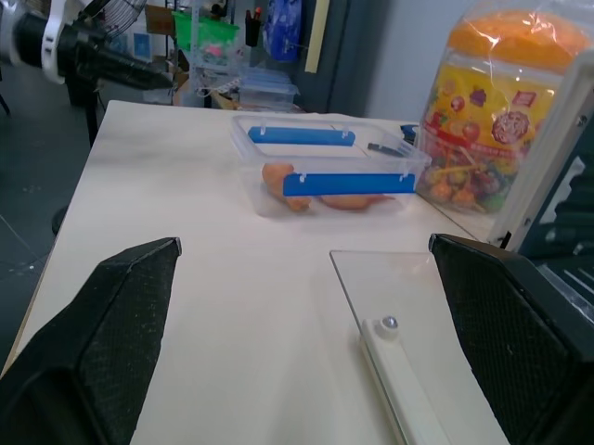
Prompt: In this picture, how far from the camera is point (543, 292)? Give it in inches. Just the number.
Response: 2.6

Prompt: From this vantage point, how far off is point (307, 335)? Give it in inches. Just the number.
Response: 9.3

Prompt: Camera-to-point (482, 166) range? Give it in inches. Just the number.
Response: 16.3

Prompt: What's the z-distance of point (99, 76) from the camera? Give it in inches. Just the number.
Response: 14.2

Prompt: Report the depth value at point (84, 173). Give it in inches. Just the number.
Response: 14.6

